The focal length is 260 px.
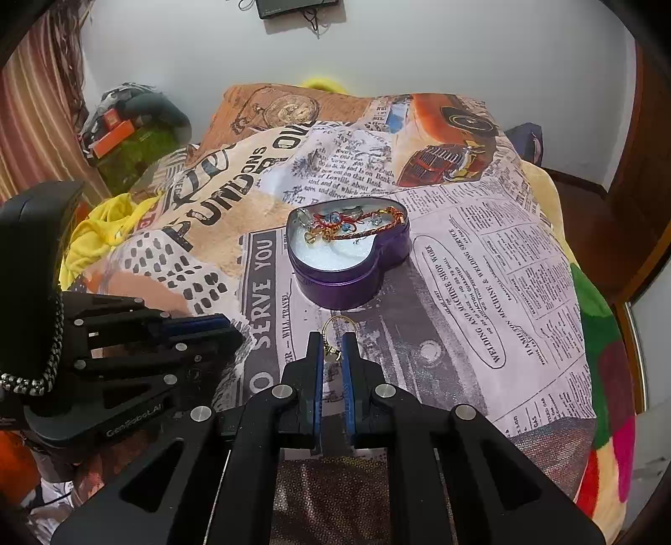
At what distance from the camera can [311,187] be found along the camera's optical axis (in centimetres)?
28.6

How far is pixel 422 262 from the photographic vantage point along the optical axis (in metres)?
0.197

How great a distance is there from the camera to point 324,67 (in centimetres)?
100.7

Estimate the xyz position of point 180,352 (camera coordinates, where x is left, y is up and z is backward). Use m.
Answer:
(0.081, -0.041, -0.121)

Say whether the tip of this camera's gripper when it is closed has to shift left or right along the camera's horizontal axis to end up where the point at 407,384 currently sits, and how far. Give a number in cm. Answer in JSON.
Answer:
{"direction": "right", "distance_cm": 4.3}

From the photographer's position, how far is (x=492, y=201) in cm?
23.1

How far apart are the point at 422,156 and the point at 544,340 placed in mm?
264

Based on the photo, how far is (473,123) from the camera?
456 millimetres

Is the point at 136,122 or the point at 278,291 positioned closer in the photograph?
the point at 278,291

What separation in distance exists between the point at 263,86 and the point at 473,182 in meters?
0.596

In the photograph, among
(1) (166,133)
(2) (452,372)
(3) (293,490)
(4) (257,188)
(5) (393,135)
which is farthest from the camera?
(1) (166,133)

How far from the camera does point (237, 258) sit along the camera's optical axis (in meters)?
0.232

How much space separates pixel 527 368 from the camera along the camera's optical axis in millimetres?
116

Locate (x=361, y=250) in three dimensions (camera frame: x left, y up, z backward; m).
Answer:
(-0.022, 0.017, -0.168)

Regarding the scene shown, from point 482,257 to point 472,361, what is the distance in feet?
0.321

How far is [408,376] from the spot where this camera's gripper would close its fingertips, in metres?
0.049

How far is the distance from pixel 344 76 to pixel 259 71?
467 mm

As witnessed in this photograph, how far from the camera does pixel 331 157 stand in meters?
0.305

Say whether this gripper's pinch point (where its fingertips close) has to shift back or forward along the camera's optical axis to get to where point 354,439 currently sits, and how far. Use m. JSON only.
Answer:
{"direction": "back", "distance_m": 0.063}

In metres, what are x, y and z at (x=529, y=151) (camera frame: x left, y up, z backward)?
(-0.990, 0.615, -0.866)

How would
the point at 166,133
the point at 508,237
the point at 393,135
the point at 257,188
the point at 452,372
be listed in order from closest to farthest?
1. the point at 452,372
2. the point at 508,237
3. the point at 257,188
4. the point at 393,135
5. the point at 166,133

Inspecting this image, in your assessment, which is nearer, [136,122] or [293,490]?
[293,490]

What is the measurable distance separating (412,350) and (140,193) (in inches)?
45.58

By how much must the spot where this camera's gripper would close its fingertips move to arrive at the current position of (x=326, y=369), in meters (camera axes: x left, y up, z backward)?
(0.002, -0.018, -0.018)

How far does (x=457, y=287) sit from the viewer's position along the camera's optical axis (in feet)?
0.574

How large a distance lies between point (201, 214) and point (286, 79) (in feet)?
4.312

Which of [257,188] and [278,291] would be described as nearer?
[278,291]
